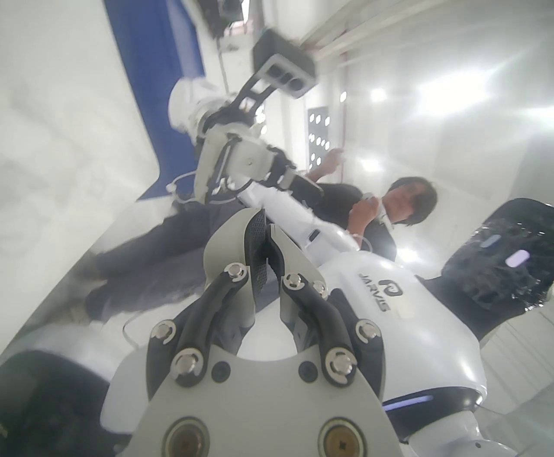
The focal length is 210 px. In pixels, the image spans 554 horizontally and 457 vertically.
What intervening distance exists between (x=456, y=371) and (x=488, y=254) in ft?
0.754

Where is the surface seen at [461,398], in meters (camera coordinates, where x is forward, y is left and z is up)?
(0.228, -0.238, -0.210)

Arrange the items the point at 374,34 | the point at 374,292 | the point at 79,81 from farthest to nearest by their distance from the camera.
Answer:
the point at 374,34 → the point at 79,81 → the point at 374,292

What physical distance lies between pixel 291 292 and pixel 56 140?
44.4 cm

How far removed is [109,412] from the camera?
319 millimetres

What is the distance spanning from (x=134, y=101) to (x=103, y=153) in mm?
270

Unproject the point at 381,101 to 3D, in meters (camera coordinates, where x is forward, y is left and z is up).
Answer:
(4.991, -2.807, 3.160)

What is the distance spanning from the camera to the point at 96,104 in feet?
1.343

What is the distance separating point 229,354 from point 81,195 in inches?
17.01

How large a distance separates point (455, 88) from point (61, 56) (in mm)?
5326

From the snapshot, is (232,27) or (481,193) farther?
(232,27)

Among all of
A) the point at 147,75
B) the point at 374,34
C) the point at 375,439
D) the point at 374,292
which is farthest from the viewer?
the point at 374,34

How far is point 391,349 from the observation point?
25.5cm

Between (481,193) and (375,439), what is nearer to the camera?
(375,439)

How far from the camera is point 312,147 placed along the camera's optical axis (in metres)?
6.939

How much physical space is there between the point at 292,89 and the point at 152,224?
1.907 m

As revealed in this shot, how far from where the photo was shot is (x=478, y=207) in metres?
3.664

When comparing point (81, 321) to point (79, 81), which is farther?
point (81, 321)

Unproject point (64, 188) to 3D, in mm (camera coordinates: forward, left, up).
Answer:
(310, 326, 64)

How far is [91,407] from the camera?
1.940 feet

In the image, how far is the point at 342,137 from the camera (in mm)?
6675

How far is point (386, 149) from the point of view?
5.313 metres

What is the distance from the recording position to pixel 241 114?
0.272m
